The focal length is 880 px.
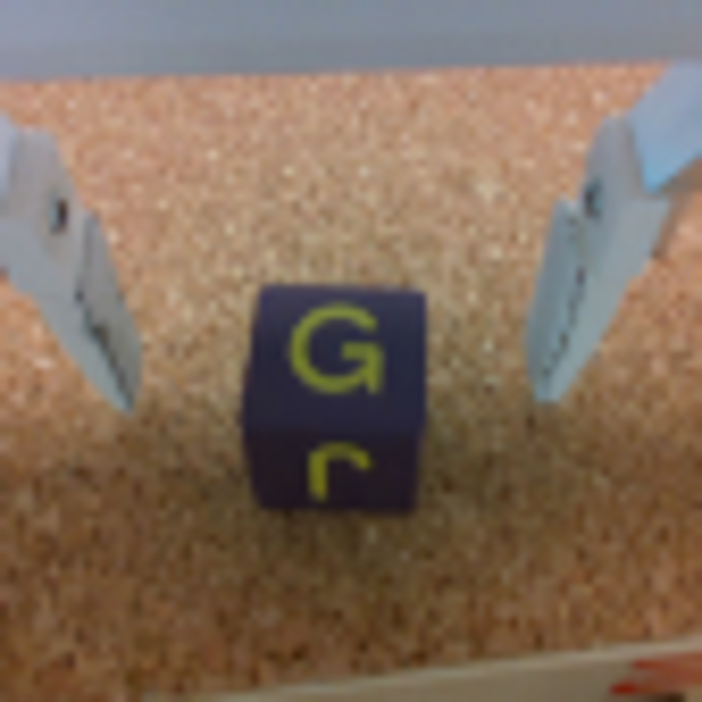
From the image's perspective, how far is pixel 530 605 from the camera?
0.584ft

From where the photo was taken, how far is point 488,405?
0.674 feet

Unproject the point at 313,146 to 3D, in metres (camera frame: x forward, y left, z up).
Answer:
(0.259, 0.014, 0.061)

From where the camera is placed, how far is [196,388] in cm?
21.0

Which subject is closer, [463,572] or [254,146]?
[463,572]

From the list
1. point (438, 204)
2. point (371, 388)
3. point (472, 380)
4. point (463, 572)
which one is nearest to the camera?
point (371, 388)

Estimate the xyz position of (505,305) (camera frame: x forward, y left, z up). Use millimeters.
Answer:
(223, -37, 12)

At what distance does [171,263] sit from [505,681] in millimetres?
131

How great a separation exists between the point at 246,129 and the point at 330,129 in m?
0.025

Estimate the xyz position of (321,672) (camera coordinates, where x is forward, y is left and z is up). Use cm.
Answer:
(17.1, 0.7, -6.2)

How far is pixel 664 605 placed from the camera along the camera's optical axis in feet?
0.583

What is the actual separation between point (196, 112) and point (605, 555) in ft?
0.574

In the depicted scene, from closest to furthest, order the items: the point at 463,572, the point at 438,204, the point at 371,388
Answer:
the point at 371,388 → the point at 463,572 → the point at 438,204

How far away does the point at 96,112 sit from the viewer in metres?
0.269

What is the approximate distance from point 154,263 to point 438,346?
7.9 centimetres

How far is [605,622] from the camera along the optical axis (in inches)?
6.93

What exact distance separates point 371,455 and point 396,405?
1.2 cm

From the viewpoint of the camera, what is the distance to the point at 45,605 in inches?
7.04

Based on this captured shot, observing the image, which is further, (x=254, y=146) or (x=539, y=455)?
(x=254, y=146)

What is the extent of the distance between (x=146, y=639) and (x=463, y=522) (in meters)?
0.069

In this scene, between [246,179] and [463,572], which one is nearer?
[463,572]

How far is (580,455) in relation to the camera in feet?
0.648

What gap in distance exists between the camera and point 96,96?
0.273 m
